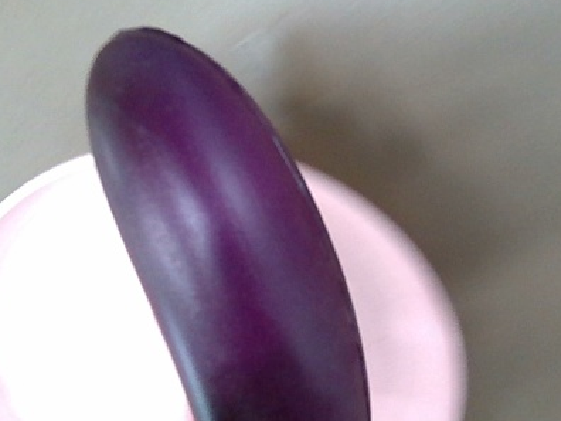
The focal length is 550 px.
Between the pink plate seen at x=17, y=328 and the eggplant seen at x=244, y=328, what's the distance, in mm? Roughly 170 millimeters in a straight line.
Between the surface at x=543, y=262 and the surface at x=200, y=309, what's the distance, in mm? Roughly 158 millimeters in a straight line.
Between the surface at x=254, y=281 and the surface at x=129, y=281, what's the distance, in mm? Roughly 139 millimeters in a straight line.
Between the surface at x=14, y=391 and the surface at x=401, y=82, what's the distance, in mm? Roughly 203 millimeters in a straight line.
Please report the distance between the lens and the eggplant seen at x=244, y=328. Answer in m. Close to 0.099 meters.
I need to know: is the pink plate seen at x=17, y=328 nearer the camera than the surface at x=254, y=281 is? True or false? false
